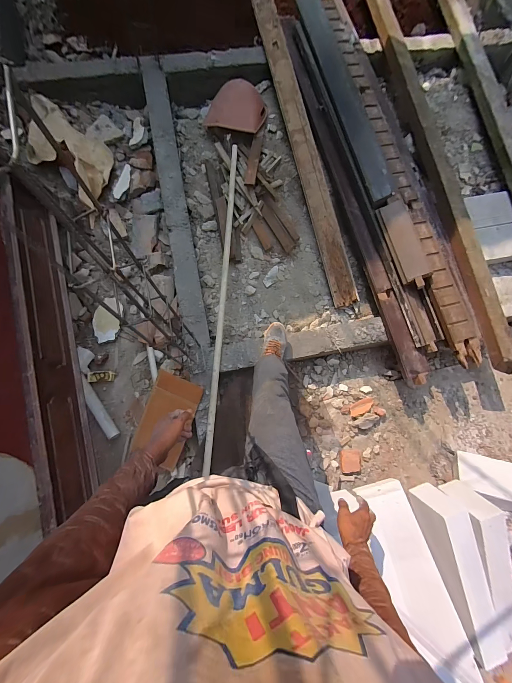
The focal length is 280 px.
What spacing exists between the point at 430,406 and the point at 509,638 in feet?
3.127

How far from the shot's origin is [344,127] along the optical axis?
1567 millimetres

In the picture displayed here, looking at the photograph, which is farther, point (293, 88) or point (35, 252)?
point (293, 88)

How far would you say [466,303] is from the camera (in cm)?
147.5

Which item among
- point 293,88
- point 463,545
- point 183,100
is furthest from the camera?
point 183,100

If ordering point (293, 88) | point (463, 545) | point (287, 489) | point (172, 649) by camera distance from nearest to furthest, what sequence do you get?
point (172, 649) → point (287, 489) → point (463, 545) → point (293, 88)

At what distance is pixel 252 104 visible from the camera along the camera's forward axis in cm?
175.1

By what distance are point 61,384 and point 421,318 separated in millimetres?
1677

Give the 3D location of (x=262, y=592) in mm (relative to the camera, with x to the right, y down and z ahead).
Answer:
(5, 212, 233)

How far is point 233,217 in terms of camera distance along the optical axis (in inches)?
65.63

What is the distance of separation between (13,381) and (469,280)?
221.1 centimetres

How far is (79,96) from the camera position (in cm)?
184.5

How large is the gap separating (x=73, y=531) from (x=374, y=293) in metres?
1.515

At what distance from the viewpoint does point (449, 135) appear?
1.928m

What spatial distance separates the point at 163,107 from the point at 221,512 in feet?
7.516

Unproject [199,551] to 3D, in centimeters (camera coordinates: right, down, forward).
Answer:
(-5.3, 19.7, 25.9)

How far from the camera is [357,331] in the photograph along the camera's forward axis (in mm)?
1458

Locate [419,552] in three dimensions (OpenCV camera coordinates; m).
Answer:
(0.682, 0.883, 1.154)

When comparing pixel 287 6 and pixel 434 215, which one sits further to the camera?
pixel 287 6

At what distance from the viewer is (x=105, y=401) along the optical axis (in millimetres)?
1485

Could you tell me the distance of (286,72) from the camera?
1.756m

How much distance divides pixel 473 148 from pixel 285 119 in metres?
1.268

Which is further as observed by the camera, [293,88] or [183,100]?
[183,100]
